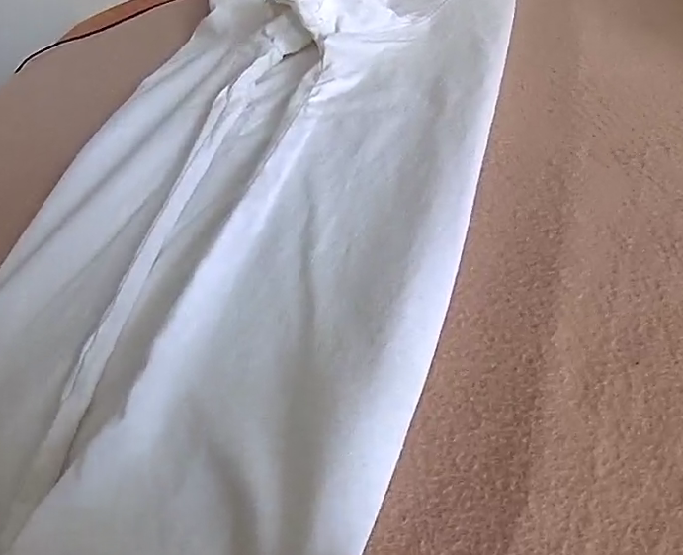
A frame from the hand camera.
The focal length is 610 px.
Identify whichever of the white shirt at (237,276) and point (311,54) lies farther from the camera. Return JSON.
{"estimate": "point (311,54)"}
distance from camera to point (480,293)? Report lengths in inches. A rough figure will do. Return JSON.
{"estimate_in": 8}
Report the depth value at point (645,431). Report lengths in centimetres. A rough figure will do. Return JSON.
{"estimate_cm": 14}
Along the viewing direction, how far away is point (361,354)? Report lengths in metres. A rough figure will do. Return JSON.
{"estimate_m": 0.18}
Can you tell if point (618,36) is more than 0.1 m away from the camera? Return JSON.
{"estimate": true}
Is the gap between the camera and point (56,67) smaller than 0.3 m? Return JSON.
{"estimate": false}
